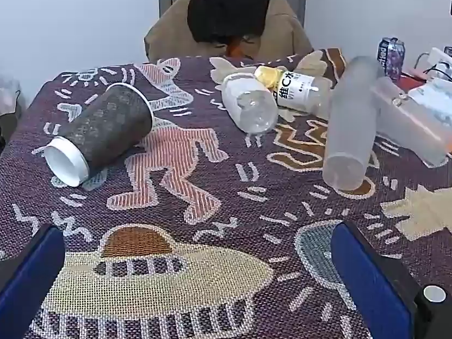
is a 3cm opening between the fingers wide enough for the dark patterned paper cup? Write 1 for yes and 0 for no.

0

which direction does the dark patterned paper cup have to move sideways to be centered in the pic?

right

